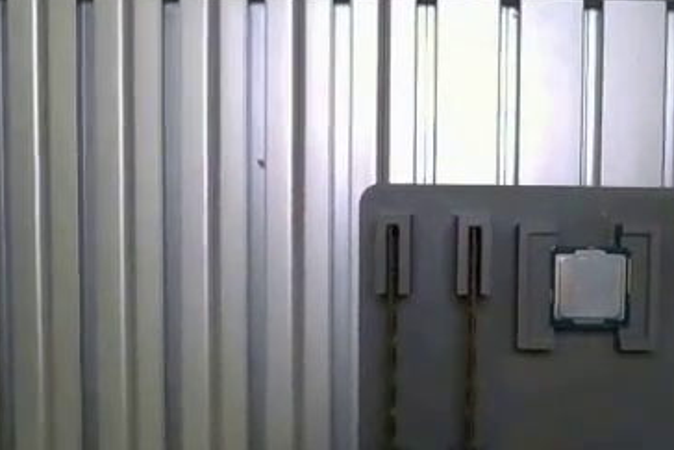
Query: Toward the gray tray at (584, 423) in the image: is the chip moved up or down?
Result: Down.
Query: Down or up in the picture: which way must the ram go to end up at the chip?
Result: Up.
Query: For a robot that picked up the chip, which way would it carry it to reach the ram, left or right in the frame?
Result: Left.
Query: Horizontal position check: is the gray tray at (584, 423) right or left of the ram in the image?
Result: Right.
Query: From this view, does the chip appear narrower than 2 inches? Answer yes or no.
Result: Yes.
